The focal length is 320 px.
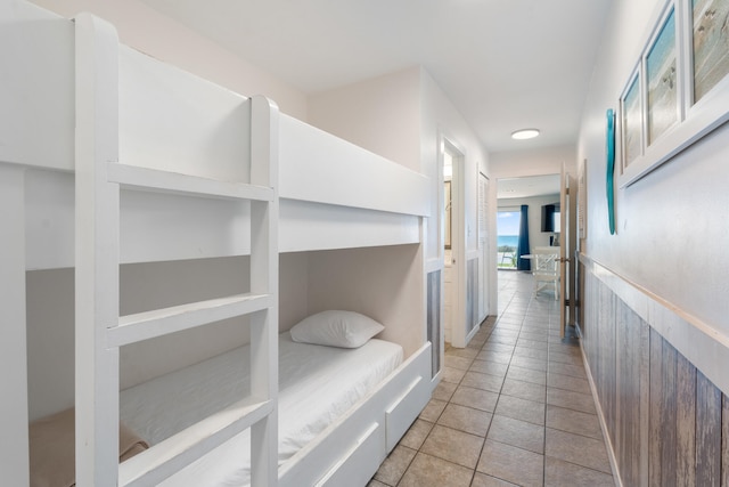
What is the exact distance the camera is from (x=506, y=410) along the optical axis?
216 centimetres

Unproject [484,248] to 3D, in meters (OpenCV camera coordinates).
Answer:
(1.64, 0.06, 4.39)

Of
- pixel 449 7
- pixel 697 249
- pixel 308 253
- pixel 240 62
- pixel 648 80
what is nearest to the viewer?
pixel 697 249

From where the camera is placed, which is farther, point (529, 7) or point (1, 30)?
point (529, 7)

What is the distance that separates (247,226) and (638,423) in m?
1.49

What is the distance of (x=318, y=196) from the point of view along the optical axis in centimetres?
112

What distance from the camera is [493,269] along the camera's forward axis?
4.61 m

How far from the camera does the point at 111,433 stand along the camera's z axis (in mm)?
563

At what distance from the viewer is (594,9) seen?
1.71 meters

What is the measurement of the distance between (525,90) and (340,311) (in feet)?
7.69

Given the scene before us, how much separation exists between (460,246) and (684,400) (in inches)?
100.0

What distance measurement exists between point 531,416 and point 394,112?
7.41 feet

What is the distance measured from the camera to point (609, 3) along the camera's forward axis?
1.66m

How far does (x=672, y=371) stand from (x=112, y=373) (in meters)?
1.28

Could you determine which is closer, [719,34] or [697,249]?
[719,34]

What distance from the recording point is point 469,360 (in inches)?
119

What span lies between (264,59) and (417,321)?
209 cm

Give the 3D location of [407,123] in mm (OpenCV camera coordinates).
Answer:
(302, -846, 2275)

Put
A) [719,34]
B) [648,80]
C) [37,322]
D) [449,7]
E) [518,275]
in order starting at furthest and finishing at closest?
[518,275] > [449,7] > [37,322] > [648,80] > [719,34]

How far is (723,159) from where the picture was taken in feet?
1.99

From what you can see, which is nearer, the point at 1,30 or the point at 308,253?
the point at 1,30

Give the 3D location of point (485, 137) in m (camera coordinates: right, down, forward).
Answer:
(1.48, -1.29, 3.92)

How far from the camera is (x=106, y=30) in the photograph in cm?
56
